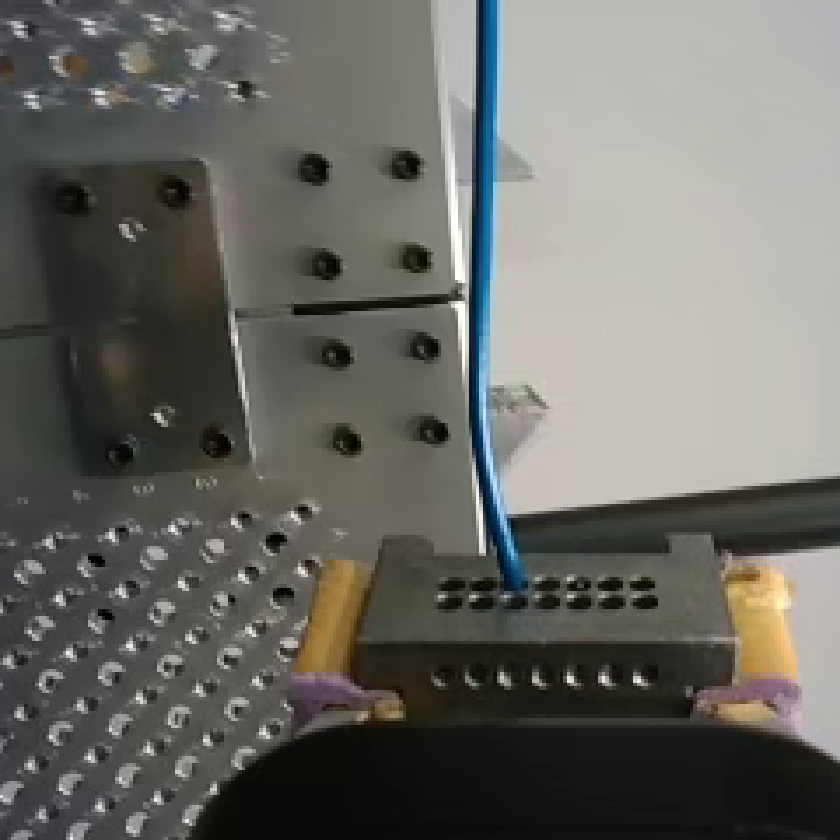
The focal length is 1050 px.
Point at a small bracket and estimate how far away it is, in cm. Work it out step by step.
Location: (127, 215)
Endpoints: (121, 164), (167, 469)
Size in the image = √((167 - 121)² + (469 - 164)²) = 308 px
Actual size ≈ 9.7 cm
Depth = focal length × actual size / size in the image = 1050 × 9.7 / 308 = 33.1 cm
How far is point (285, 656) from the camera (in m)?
0.383
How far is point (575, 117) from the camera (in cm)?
37.9
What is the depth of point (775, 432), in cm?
43.0
